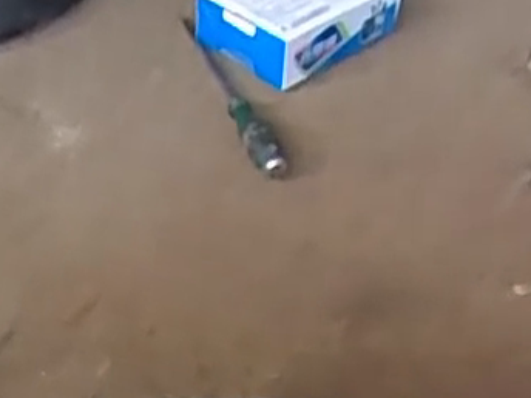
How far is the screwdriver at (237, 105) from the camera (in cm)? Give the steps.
Edges: (191, 19), (271, 178)
True size across the view ~ 19.7 cm
Size in pixels = sqrt((271 - 191)**2 + (178 - 19)**2) = 178 px
Focal length ~ 1010 px
Depth = focal length * true size / size in pixels = 1010 * 19.7 / 178 = 111.8 cm
